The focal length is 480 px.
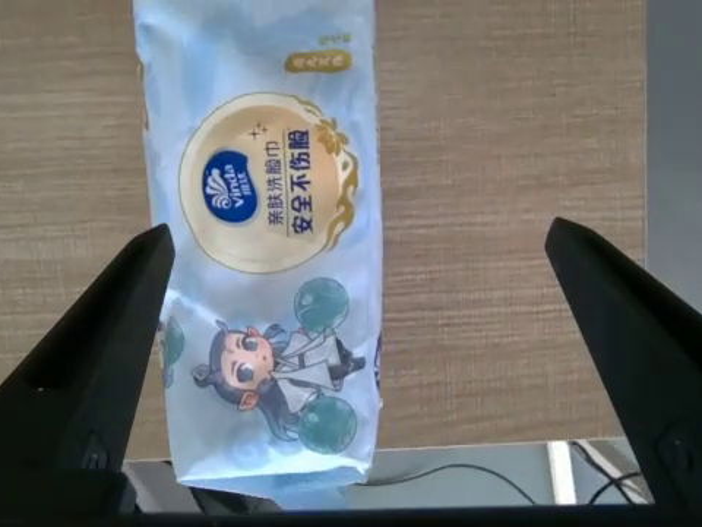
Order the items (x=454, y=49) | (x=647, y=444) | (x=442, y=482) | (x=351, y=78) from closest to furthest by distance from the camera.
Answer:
(x=647, y=444) < (x=351, y=78) < (x=454, y=49) < (x=442, y=482)

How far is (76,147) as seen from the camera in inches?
9.84

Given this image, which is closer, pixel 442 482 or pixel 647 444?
pixel 647 444

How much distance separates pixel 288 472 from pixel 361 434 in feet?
0.090

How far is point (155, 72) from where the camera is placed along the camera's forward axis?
0.147 m

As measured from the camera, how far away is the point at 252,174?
14.8cm

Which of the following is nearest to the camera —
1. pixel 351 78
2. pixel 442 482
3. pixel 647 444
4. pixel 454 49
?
pixel 647 444

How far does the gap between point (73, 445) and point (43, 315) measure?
235 millimetres

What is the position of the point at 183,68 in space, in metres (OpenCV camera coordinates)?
(-0.052, -0.061, 0.145)

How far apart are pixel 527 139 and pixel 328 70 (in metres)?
0.147

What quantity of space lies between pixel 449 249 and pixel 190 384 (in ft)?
0.514

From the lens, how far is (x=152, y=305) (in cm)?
10.9

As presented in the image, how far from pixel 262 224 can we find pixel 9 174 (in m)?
0.192

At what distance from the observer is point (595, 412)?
27.5 centimetres

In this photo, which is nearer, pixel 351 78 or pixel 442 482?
pixel 351 78

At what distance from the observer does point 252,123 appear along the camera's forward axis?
0.146 metres

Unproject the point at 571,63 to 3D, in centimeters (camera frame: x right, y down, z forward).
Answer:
(11.2, -10.2, 25.1)

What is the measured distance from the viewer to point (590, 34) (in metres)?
0.249

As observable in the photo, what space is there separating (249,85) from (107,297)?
84mm

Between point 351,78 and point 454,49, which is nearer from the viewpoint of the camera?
point 351,78

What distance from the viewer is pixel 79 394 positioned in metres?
0.071

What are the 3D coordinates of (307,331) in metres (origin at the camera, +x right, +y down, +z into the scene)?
(-0.014, 0.022, 0.153)

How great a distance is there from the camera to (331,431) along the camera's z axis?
15.7cm
